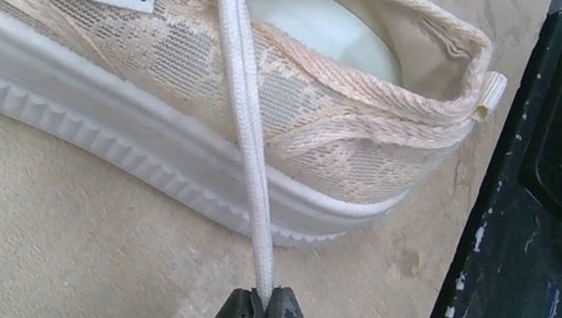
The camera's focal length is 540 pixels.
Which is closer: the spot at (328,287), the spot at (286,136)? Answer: the spot at (286,136)
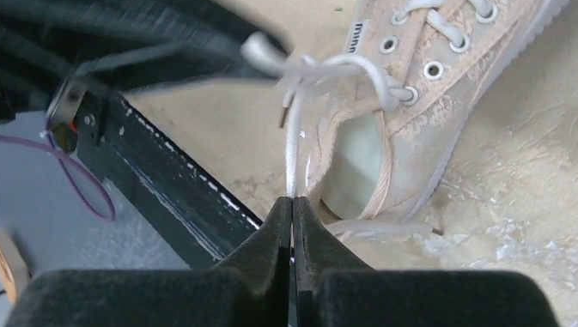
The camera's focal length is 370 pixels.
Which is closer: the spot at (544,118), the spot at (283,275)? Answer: the spot at (283,275)
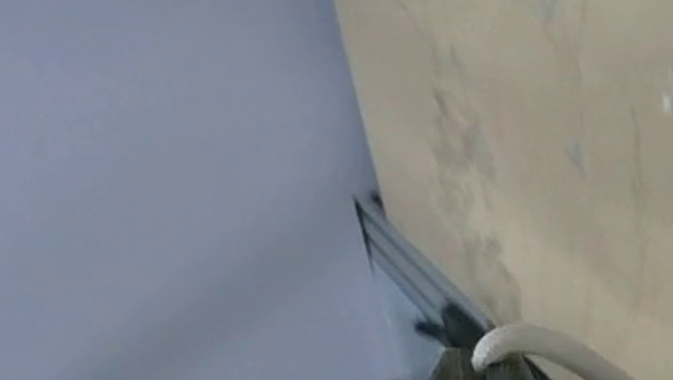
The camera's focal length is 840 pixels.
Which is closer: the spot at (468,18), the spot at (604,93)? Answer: the spot at (604,93)
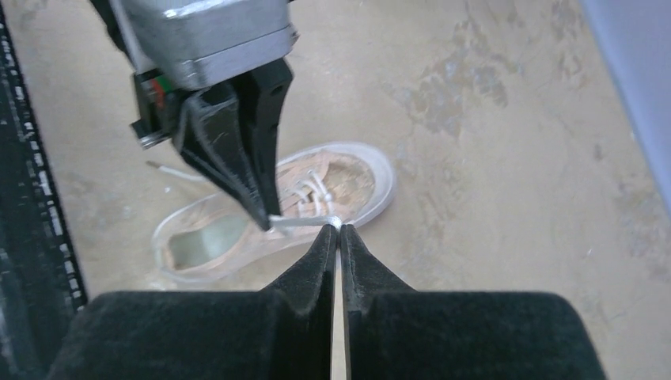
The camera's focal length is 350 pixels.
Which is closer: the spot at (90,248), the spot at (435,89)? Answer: the spot at (90,248)
